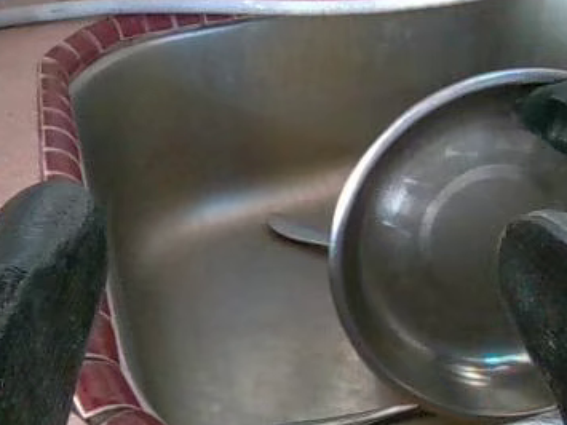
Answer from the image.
please estimate depth for the point at (x=411, y=321)
12.0 inches
Tell me the distance from the camera to the spoon at (x=342, y=424).
12.8 inches
Where along the depth axis is the point at (x=333, y=5), counting from the camera?
16.0 inches
Measure how far the point at (x=339, y=152) and the point at (x=382, y=397) are from each other.
7.8 inches
